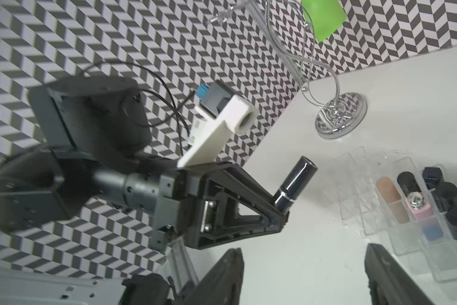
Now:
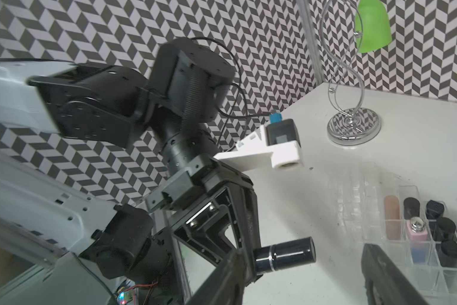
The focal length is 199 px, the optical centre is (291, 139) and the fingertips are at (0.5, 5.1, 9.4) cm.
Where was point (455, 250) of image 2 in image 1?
out of view
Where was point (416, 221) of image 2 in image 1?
[414, 197]
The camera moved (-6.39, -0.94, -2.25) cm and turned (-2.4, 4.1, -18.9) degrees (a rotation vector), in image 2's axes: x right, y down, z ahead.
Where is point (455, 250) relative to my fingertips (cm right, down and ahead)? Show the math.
Match in image 1: out of view, so can't triangulate
Depth ≈ 22.2 cm
Right of the camera ≈ 18.2 cm
Down from the camera ≈ 11.5 cm
Offset = (right, down, depth) − fingertips = (18.2, 11.5, 22.2) − (0.5, 5.1, 9.4) = (17.7, 6.4, 12.8) cm
Between the fingers? no
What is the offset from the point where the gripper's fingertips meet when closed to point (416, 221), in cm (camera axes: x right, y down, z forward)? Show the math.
Match in image 1: (414, 197)
Lens distortion: small
With the camera's turn undone = (414, 197) rotated by (2.4, -4.1, 18.9) degrees = (371, 219)
Parallax in x = 371 − 416 = -45 px
Pixels from centre = 371 − 291 = 80 px
Depth = (focal length × move right − pixels from centre × move ahead) ÷ parallax = (199 × (-6.39) − 80 × (-2.25)) ÷ (-45) = (-1271.61 − (-180)) ÷ (-45) = -1091.61 ÷ (-45) = 24.3 cm
Right of the camera ≈ 15.1 cm
Down from the camera ≈ 9.3 cm
Offset = (right, down, depth) − fingertips = (15.1, 9.3, 24.3) − (0.5, 5.1, 9.4) = (14.6, 4.2, 14.9) cm
Between the fingers? no
